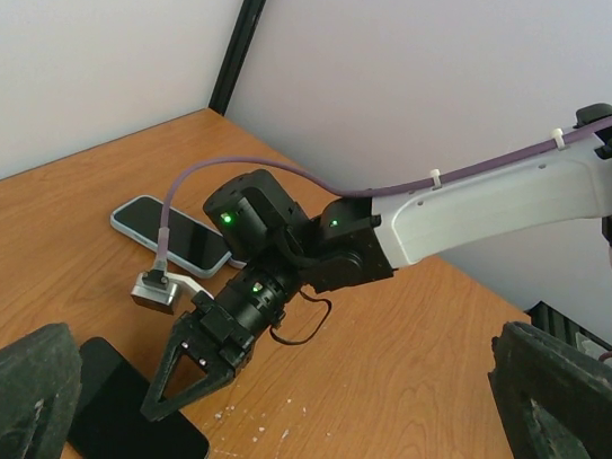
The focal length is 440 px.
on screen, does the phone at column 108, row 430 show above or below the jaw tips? below
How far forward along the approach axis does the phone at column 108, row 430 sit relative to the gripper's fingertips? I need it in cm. 17.3
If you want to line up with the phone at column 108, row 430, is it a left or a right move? left
